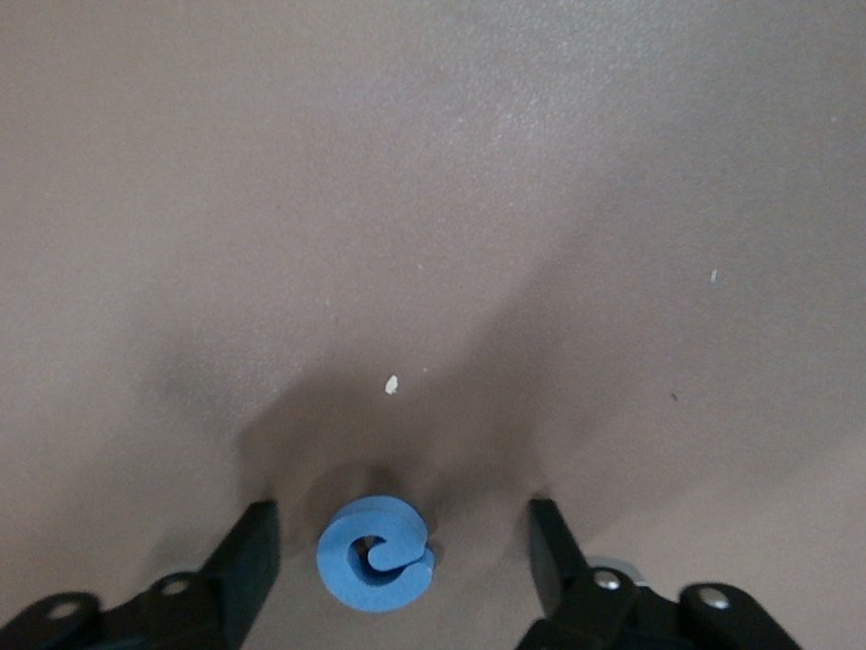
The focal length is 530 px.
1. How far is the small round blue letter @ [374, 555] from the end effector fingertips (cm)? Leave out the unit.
2.0
